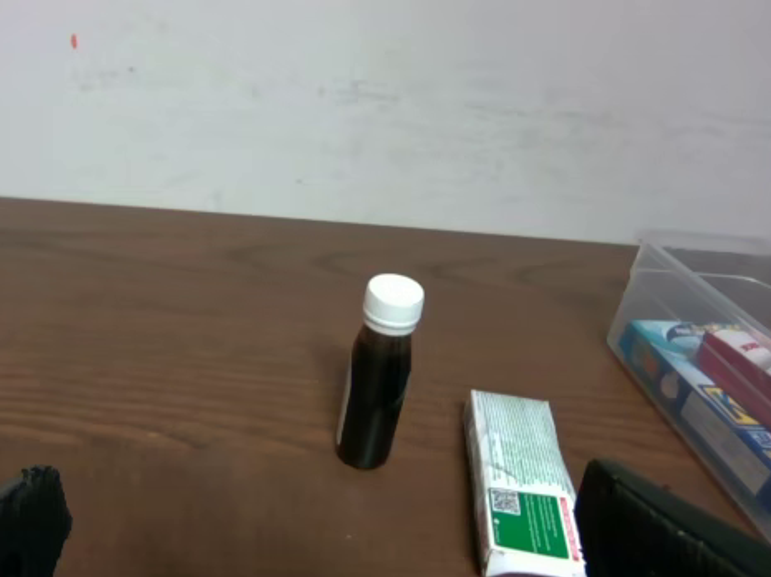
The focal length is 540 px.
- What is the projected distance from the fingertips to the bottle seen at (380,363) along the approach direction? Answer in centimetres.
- Roughly 16.7 cm
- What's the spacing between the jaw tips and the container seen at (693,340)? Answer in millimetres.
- Roughly 364 mm
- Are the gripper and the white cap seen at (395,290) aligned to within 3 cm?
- No
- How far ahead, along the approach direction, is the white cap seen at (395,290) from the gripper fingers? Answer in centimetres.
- Roughly 17.5 cm
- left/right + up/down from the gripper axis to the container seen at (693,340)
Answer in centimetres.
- 25.5 cm right, 10.8 cm down
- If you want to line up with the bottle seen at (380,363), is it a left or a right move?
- Right
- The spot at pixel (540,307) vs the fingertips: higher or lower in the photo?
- Higher
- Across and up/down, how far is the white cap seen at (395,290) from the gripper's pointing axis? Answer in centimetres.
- 4.3 cm right, 4.3 cm down
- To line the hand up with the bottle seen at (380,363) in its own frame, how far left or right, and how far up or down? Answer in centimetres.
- 3.7 cm right, 8.1 cm down
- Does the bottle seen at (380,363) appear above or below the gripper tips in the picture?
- Above
